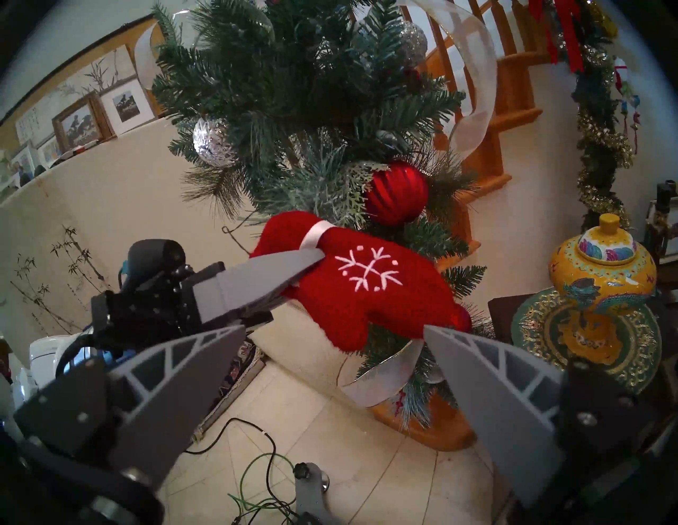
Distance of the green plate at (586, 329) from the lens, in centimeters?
31.0 cm.
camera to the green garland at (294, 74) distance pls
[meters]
About 0.267 m from the camera.
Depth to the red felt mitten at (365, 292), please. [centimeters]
Its depth is about 11.1 cm.
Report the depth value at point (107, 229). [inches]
45.0 in, roughly.
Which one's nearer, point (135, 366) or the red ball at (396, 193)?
It's point (135, 366).
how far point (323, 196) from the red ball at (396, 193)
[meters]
Estimated: 0.081 m.
